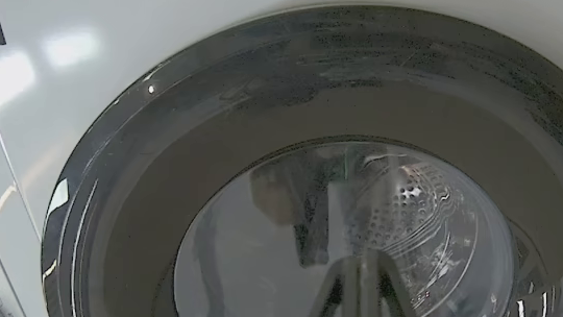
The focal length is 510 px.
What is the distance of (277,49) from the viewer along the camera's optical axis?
1.125ft

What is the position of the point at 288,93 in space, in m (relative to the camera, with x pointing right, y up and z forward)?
(0.006, 0.044, 0.358)

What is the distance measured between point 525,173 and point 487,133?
0.048m

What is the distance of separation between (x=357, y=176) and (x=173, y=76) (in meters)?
0.161

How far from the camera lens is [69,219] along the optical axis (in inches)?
15.58

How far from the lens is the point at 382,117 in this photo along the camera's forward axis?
367 mm

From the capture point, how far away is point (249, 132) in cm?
37.3

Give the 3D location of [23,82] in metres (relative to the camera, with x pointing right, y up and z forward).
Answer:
(-0.178, 0.051, 0.392)

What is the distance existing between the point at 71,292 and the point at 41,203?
7.4cm

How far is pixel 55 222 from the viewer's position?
0.397 metres

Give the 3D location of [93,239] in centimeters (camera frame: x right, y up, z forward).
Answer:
(-14.0, -6.2, 40.4)

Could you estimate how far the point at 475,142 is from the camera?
0.369m

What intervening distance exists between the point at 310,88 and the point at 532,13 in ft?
0.540

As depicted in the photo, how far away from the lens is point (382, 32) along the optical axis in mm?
338

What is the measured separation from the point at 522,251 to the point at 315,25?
0.255m

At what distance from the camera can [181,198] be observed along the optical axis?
15.60 inches

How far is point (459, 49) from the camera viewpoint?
13.40 inches

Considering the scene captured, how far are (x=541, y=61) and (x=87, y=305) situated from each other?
39.4 cm
